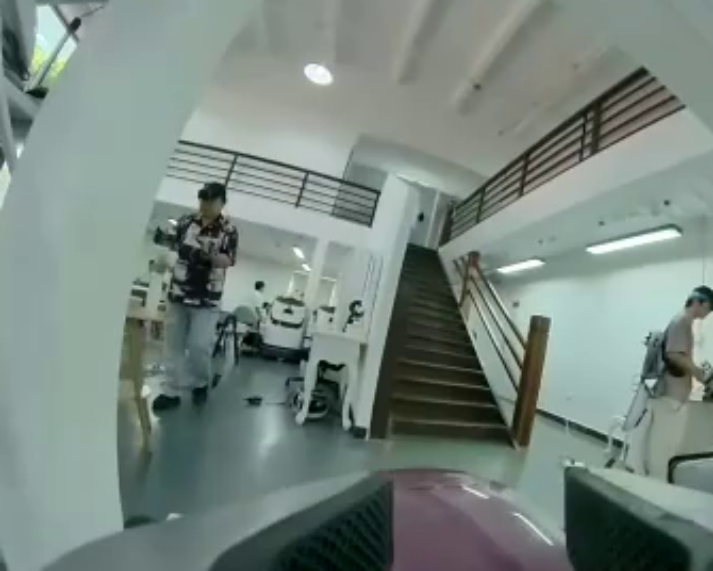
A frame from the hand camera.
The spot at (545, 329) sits 261 cm from the camera.
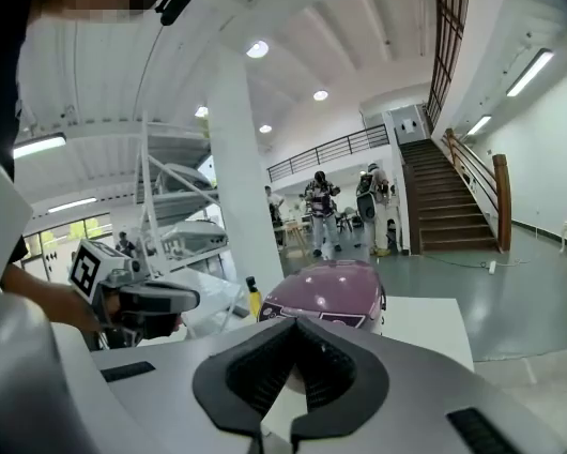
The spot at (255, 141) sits 110 cm from the camera.
